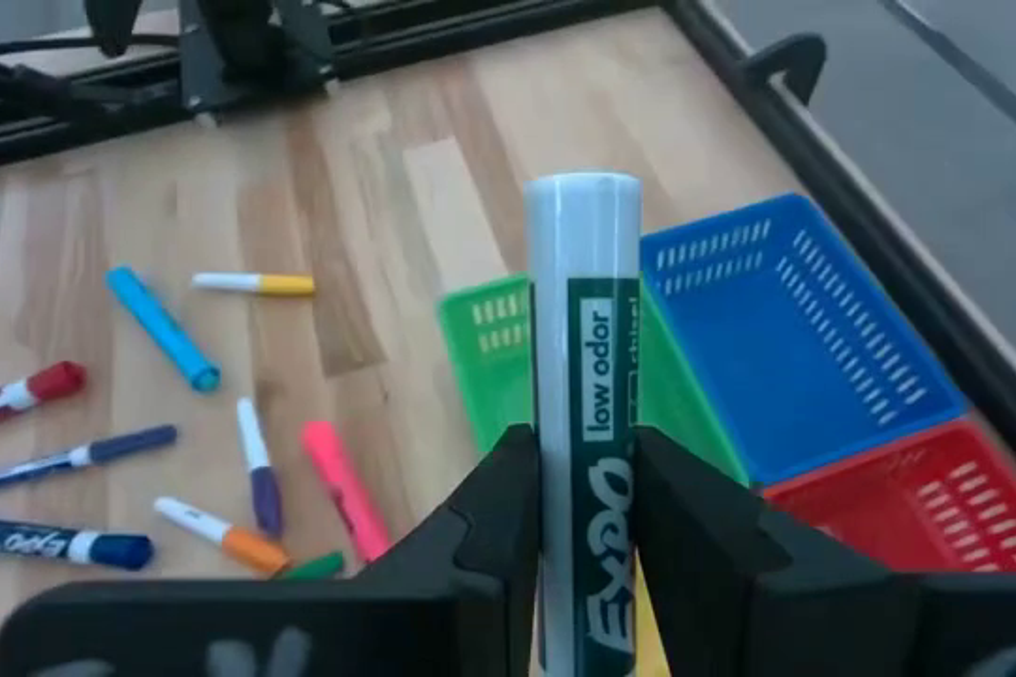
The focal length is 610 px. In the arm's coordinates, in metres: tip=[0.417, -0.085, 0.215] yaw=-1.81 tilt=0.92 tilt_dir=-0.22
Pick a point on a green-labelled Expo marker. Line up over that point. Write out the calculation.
Green-labelled Expo marker: pixel (584, 339)
Where the gripper would land: (582, 444)
Offset right in the picture: about -0.001 m
Offset up in the picture: about 0.006 m
Picture right, in the arm's axes = (cos(yaw), sin(yaw)) = (cos(-1.81), sin(-1.81)) = (-0.237, -0.972)
Picture up, in the arm's axes = (-sin(yaw), cos(yaw)) = (0.972, -0.237)
Move = offset right * picture right + offset up * picture up = -0.001 * (-0.237, -0.972) + 0.006 * (0.972, -0.237) = (0.006, 0.000) m
Target = tip + move = (0.417, -0.085) + (0.006, 0.000) = (0.423, -0.085) m
Distance to move = sqrt(0.006^2 + 0.000^2) = 0.006 m
Lined up before moving (within 0.02 m)? 0.006 < 0.02, so yes
